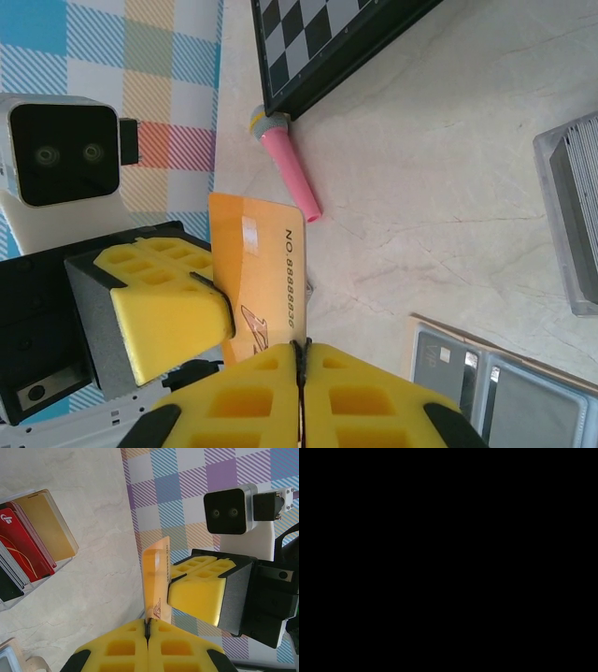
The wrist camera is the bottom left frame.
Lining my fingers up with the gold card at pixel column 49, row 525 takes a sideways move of 4.9 inches left.
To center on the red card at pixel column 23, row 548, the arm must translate left.
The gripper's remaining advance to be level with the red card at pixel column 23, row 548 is 5.1 inches.
